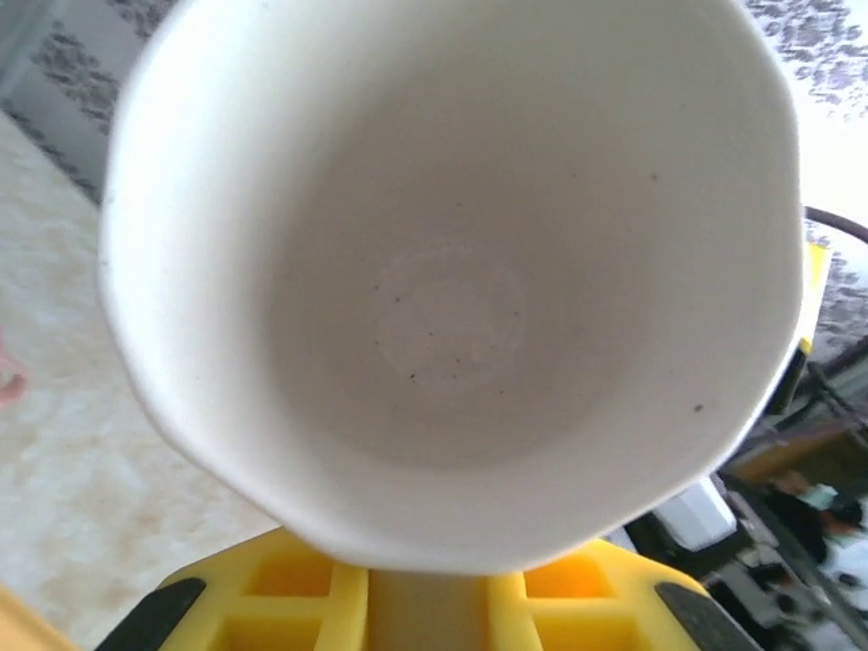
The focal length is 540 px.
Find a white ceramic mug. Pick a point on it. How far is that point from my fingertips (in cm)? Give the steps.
Where the fingertips would meet: pixel (429, 524), depth: about 9.4 cm
White ceramic mug: pixel (453, 263), depth: about 13.6 cm
Ahead = object depth - fingertip depth = 13.6 - 9.4 = 4.2 cm
Right of the fingertips: about 0.6 cm
Down from the fingertips: about -5.1 cm
Distance = sqrt(ahead^2 + right^2 + down^2) = sqrt(4.2^2 + 0.6^2 + (-5.1)^2) = 6.6 cm
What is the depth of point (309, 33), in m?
0.081
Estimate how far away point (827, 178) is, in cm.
61.6
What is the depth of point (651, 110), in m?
0.079
